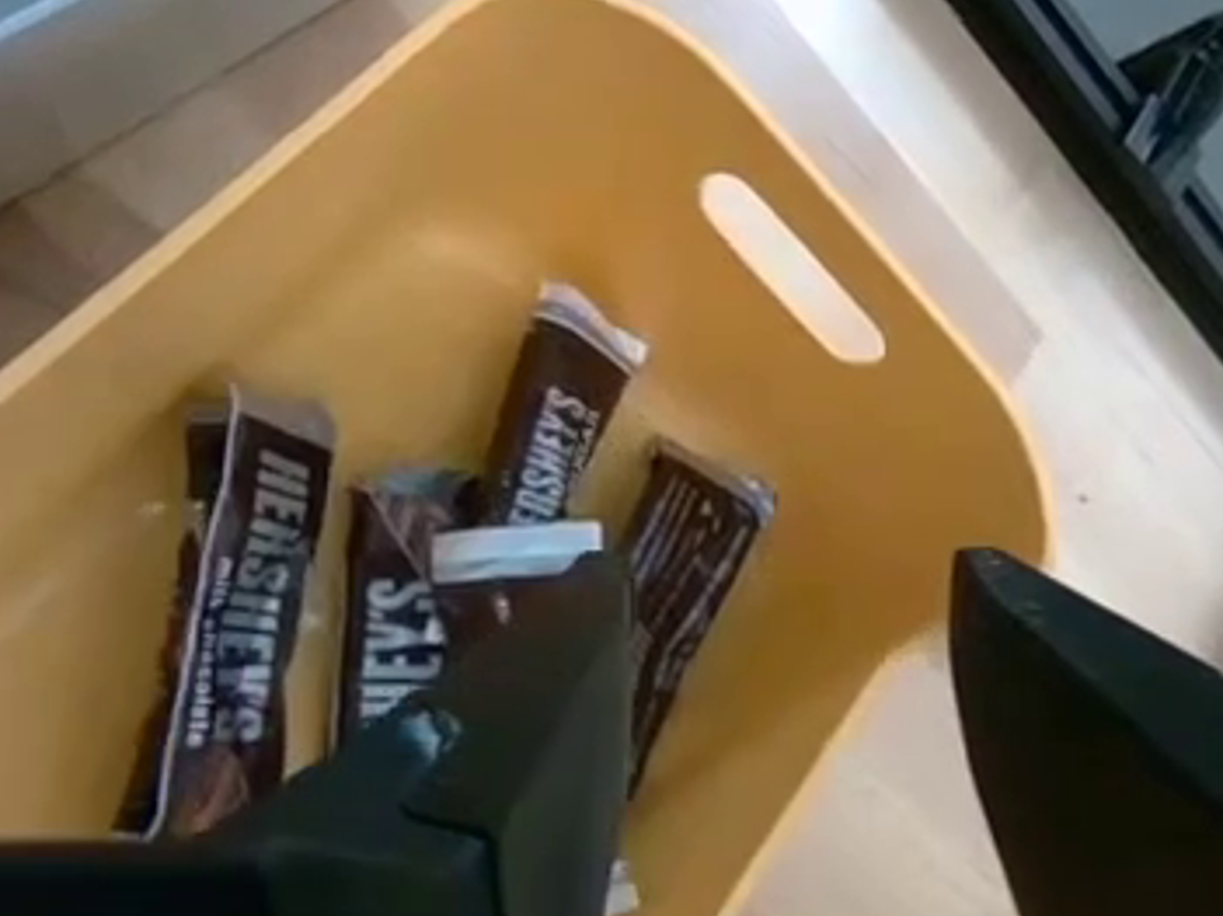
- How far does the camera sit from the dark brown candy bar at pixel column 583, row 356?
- 24.1 centimeters
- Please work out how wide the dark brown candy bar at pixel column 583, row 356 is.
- 2.1 centimeters
